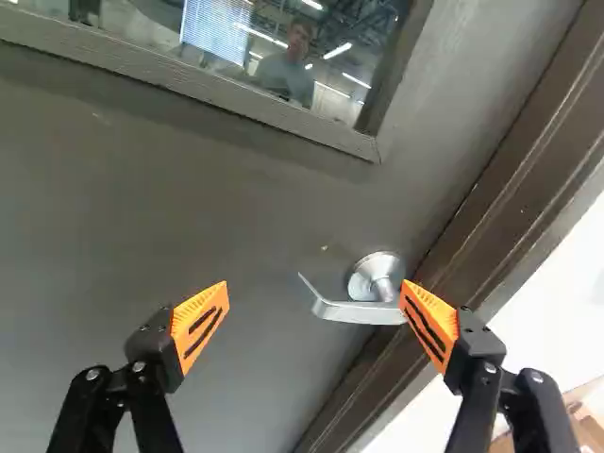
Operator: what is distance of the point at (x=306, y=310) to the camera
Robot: 31.7 cm.
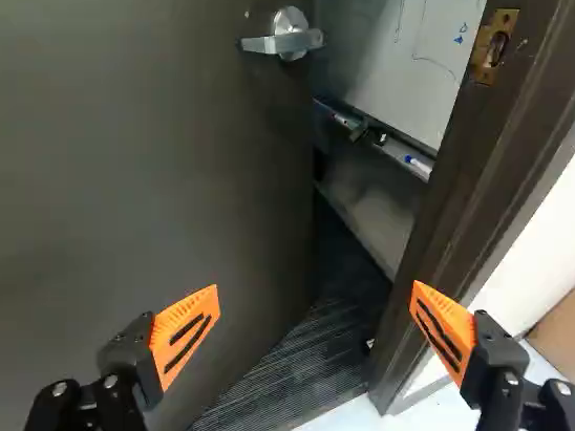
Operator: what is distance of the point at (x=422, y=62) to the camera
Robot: 70.7 cm.
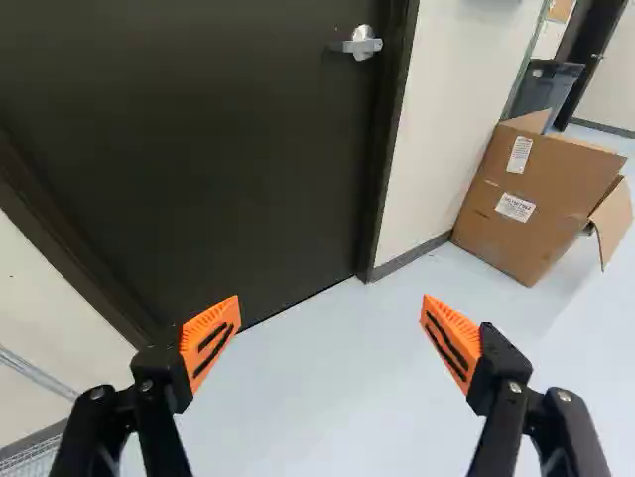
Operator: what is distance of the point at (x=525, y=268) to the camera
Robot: 123.5 cm.
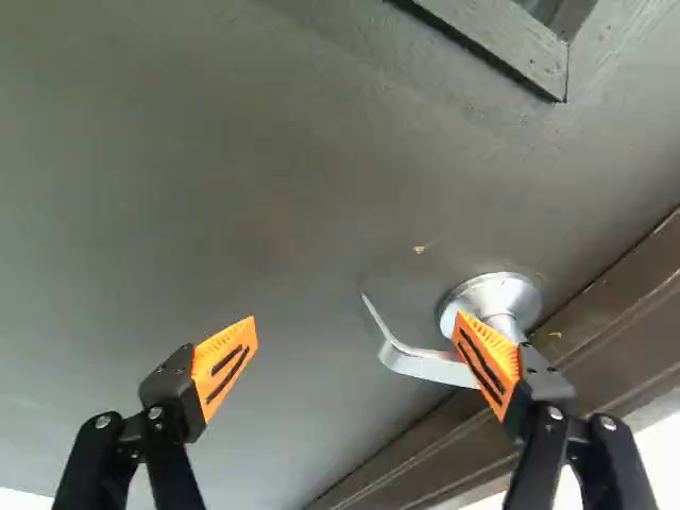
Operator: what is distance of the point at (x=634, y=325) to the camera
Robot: 17.8 cm.
